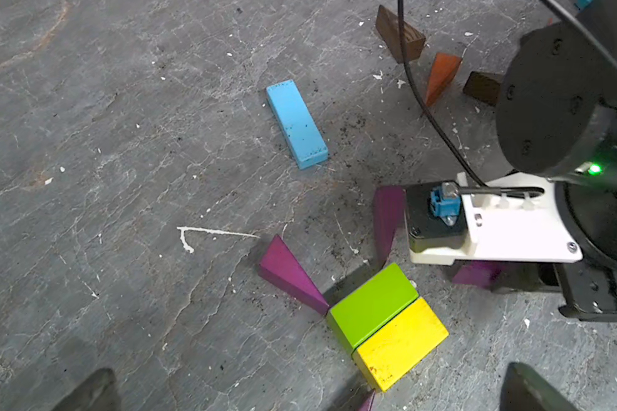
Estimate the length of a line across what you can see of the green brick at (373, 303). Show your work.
Real size ≈ 6.3 cm
Edge pixels: (335, 335), (406, 278)
Apparent size = √((406 - 335)² + (335 - 278)²) = 91 px
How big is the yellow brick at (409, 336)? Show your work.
Real size ≈ 6.2 cm
Edge pixels: (364, 375), (435, 315)
Apparent size = √((435 - 364)² + (375 - 315)²) = 93 px
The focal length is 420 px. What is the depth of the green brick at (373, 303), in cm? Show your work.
Distance from the camera = focal length × real size / apparent size = 420 × 6.3 / 91 = 29.1 cm
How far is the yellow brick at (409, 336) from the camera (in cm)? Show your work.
Distance from the camera = focal length × real size / apparent size = 420 × 6.2 / 93 = 28.0 cm
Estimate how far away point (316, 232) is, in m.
0.35
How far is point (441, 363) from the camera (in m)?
0.30
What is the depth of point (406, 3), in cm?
49.6
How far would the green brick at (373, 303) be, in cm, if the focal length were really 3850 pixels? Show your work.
Distance from the camera = focal length × real size / apparent size = 3850 × 6.3 / 91 = 266.5 cm
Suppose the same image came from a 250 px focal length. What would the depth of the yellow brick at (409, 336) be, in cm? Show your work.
Distance from the camera = focal length × real size / apparent size = 250 × 6.2 / 93 = 16.7 cm
